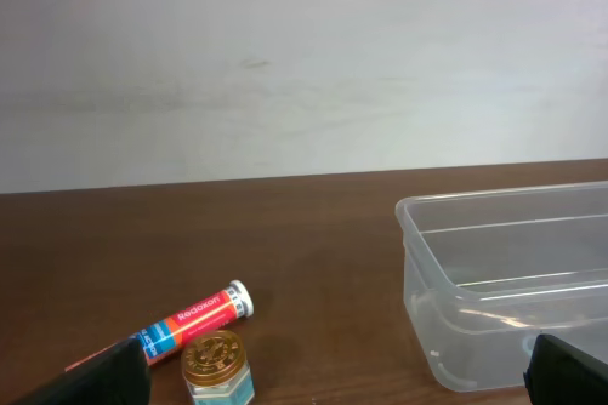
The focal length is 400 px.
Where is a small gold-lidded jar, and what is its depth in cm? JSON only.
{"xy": [215, 368], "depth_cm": 24.3}
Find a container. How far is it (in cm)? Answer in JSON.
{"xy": [563, 261], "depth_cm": 38.3}
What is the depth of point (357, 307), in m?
0.362
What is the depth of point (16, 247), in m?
0.458
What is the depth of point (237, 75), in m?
0.542
